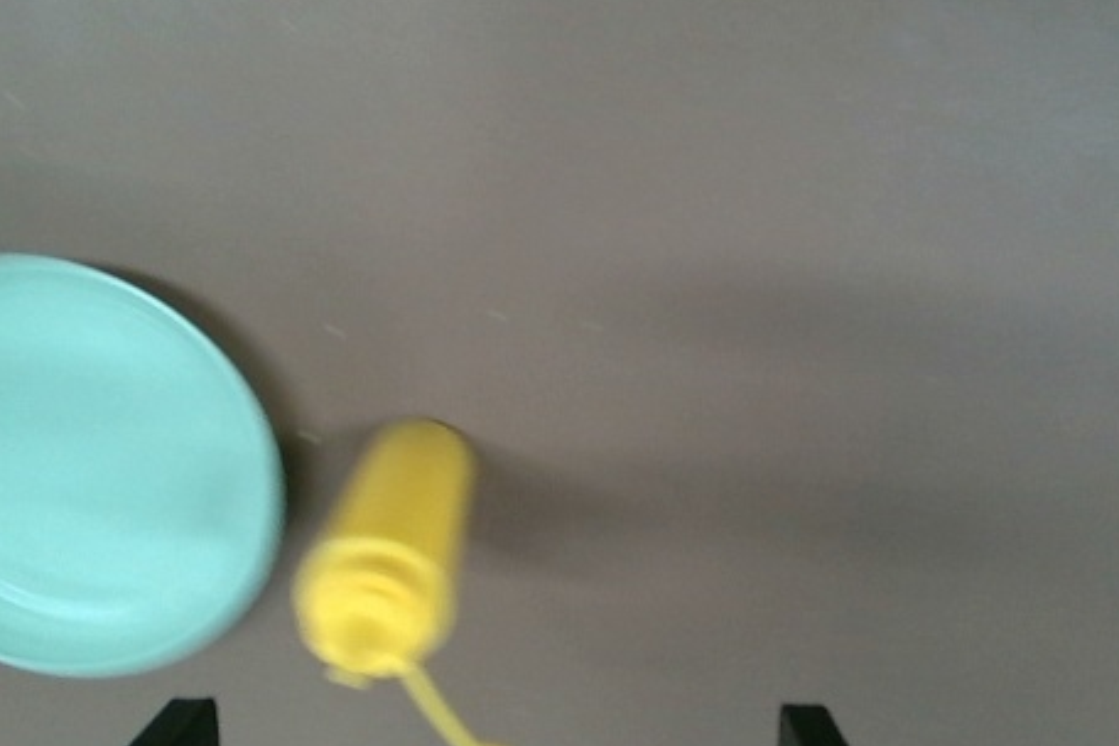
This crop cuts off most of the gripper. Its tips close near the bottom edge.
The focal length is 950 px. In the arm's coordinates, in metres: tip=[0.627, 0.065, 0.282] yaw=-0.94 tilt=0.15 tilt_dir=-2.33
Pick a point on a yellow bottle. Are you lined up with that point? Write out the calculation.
Yellow bottle: pixel (388, 546)
Where the gripper would land: (523, 352)
Gap right in the picture: about -0.044 m
Gap up in the picture: about -0.033 m
Picture right, in the arm's axes = (cos(yaw), sin(yaw)) = (cos(-0.94), sin(-0.94)) = (0.590, -0.808)
Picture up, in the arm's axes = (-sin(yaw), cos(yaw)) = (0.808, 0.590)
Move = gap right * picture right + gap up * picture up = -0.044 * (0.590, -0.808) + (-0.033) * (0.808, 0.590) = (-0.053, 0.016) m
New position = tip + move = (0.627, 0.065) + (-0.053, 0.016) = (0.574, 0.081) m
Distance to move = sqrt((-0.053)^2 + 0.016^2) = 0.055 m
Lined up (within 0.02 m)? 0.055 >= 0.02, so no
